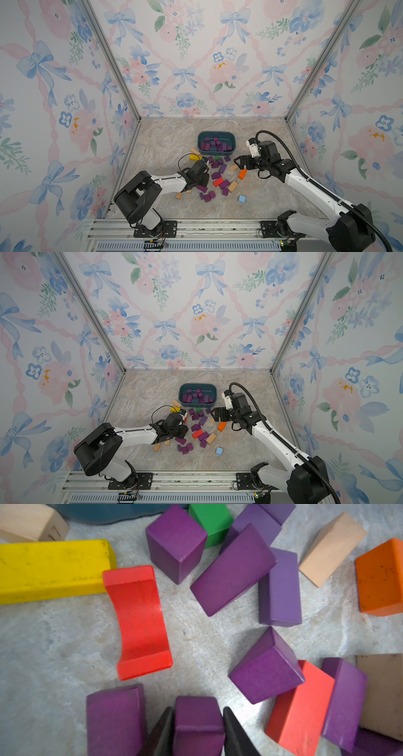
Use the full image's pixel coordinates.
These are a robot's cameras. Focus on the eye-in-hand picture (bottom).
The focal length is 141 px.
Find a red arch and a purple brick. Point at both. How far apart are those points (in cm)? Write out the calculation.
Red arch: at (139, 622), depth ≈ 9.2 cm
Purple brick: at (198, 730), depth ≈ 7.5 cm
Difference in the image plane ≈ 6.7 cm
Depth difference = 9.2 - 7.5 = 1.7 cm
Total distance = √(difference in the image plane² + depth difference²) = √(6.7² + 1.7²) = 6.9 cm
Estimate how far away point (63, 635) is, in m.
0.09
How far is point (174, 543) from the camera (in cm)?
8.8
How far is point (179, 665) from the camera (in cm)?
10.4
